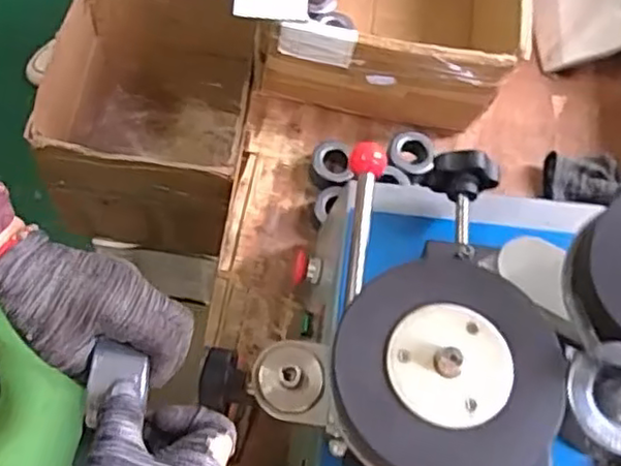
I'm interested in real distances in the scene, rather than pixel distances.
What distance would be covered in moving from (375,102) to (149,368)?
0.594 meters

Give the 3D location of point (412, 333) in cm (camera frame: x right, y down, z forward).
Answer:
(6.0, 6.0, 41.6)

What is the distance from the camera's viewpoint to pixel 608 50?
39.19 inches

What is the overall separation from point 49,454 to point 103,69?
752mm

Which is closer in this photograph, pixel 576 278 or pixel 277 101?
pixel 576 278

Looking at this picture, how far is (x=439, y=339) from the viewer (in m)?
0.415

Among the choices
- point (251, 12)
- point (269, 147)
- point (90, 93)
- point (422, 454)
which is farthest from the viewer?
point (90, 93)

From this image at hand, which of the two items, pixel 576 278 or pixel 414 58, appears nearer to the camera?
pixel 576 278

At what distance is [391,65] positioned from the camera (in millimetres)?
838

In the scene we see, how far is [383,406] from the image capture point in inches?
15.95

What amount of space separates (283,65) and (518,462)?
2.014ft

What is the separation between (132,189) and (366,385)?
0.666 m

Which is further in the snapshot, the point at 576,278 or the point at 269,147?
the point at 269,147

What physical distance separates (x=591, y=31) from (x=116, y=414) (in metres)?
0.900

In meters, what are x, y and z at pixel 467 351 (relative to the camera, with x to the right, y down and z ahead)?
(0.091, 0.069, 0.411)

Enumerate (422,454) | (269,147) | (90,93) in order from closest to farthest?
(422,454) → (269,147) → (90,93)

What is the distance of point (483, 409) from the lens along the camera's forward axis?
1.306 feet

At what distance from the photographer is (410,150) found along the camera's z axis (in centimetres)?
90.5

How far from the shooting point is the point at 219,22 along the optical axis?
3.448 ft

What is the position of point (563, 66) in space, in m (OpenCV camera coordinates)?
(0.371, -0.247, 1.030)

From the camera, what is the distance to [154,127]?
1223 mm

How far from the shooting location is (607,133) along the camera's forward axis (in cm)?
109.4

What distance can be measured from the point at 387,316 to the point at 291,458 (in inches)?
13.19
